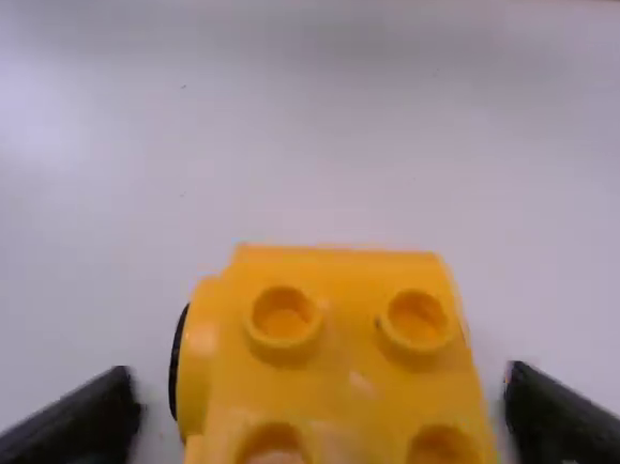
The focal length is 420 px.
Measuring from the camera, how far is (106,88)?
192 millimetres

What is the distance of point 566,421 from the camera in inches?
2.74

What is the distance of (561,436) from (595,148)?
0.15 meters

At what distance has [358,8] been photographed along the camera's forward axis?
0.26 meters

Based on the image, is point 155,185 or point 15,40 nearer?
point 155,185

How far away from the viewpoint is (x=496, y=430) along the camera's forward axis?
99 mm

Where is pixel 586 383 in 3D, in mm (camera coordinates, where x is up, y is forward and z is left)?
(-40, 108, -73)

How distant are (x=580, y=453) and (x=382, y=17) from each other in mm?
254

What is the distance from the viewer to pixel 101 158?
16.0 cm

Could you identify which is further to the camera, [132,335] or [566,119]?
[566,119]

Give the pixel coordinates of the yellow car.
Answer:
(344, 373)

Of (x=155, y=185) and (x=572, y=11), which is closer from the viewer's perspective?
(x=155, y=185)

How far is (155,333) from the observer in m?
0.11

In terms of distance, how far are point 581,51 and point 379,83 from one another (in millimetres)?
133

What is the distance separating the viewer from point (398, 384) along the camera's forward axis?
0.07m

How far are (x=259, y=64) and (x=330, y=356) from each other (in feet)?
0.59

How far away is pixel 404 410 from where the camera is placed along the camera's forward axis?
6.5 cm

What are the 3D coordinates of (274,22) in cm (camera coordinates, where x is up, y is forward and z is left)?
(12.2, 24.5, 2.1)
